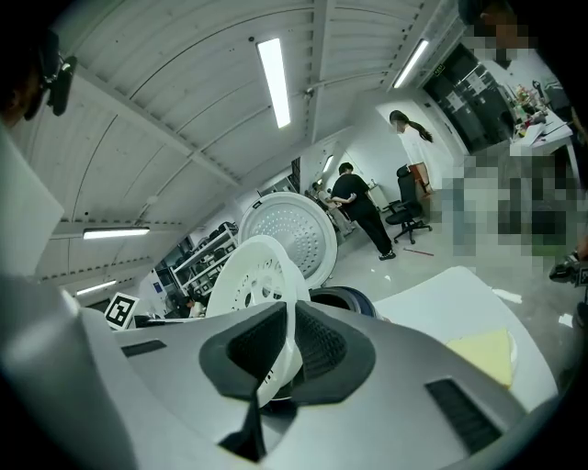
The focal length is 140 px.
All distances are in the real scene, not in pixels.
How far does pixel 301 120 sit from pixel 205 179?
2.229 metres

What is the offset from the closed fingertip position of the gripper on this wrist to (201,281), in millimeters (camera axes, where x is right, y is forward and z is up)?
(-2158, 2871, -1158)

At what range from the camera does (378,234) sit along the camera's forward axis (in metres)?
1.911

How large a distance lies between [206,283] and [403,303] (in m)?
3.605

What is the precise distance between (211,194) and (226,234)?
3.578 feet

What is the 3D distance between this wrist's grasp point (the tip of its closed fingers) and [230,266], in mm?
129

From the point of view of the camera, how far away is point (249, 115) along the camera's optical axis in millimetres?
1636

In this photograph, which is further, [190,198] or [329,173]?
[329,173]

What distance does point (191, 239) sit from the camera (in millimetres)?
4175

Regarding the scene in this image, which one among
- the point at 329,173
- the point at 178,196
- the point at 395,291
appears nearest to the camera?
the point at 395,291

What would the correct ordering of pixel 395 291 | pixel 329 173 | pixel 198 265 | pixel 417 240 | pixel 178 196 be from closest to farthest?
pixel 395 291 < pixel 417 240 < pixel 178 196 < pixel 198 265 < pixel 329 173

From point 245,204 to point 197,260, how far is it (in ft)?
7.716

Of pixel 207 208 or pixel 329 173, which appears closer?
pixel 207 208

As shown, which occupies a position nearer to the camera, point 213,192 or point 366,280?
point 366,280

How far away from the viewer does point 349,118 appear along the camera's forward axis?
2733mm

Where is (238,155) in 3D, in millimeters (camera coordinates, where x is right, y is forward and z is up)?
(-977, 2361, 1458)

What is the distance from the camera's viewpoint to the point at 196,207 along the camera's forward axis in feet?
9.755

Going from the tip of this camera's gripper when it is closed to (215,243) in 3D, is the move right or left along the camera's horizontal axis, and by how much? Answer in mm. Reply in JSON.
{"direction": "left", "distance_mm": 1641}

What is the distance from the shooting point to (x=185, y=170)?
1845 millimetres

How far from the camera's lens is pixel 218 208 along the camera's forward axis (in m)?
3.282

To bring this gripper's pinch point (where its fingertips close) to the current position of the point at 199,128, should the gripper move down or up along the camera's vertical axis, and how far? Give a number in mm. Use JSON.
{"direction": "up", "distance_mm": 1412}

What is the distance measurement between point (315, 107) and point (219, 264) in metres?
3.682

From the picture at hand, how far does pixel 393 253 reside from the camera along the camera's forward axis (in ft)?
5.775

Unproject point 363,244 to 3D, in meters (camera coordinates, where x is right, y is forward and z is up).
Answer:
(1.667, 2.933, -0.284)

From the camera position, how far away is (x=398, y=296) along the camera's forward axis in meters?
0.375

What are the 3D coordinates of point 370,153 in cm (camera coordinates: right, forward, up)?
(203.1, 293.5, 197.5)

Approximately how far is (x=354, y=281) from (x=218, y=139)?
2990mm
